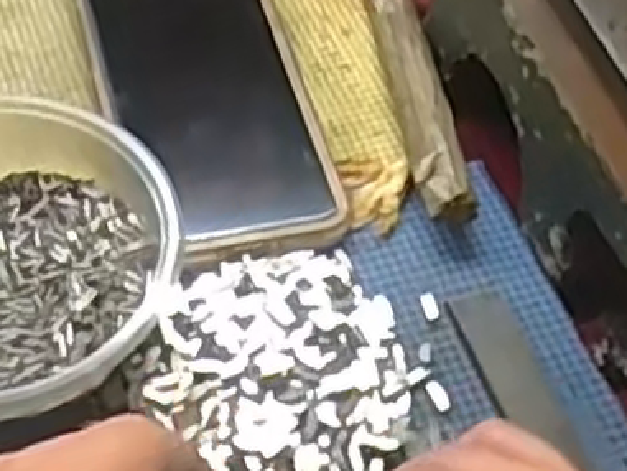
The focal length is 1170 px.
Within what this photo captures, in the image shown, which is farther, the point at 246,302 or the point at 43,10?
the point at 43,10

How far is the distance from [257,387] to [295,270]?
0.159 ft

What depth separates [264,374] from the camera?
14.47 inches

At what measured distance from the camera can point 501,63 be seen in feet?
1.349

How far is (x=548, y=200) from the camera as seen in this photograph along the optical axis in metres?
0.399

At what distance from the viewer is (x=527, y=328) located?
394 mm

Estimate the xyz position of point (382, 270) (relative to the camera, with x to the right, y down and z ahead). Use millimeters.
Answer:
(23, 12, 404)

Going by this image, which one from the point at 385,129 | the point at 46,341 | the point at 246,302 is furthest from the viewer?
the point at 385,129

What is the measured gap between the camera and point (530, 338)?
0.392 m

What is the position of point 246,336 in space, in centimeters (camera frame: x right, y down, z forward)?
(-2.2, 3.2, 37.4)

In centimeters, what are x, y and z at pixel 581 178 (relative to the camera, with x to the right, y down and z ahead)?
(8.4, -1.8, 37.4)

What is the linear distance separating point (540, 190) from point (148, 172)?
0.135 m

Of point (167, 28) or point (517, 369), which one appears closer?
point (517, 369)

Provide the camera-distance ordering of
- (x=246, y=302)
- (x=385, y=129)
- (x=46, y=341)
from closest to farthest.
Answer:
1. (x=46, y=341)
2. (x=246, y=302)
3. (x=385, y=129)

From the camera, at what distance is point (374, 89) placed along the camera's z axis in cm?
45.8

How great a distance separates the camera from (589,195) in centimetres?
37.2

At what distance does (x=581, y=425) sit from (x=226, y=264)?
0.126 meters

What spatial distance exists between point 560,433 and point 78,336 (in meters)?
0.152

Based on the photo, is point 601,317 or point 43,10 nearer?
point 601,317

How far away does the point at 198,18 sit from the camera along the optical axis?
0.456 meters

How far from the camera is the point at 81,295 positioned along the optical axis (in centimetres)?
35.5

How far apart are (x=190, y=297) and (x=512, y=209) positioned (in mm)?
123

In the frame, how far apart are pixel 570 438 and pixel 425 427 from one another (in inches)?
1.79
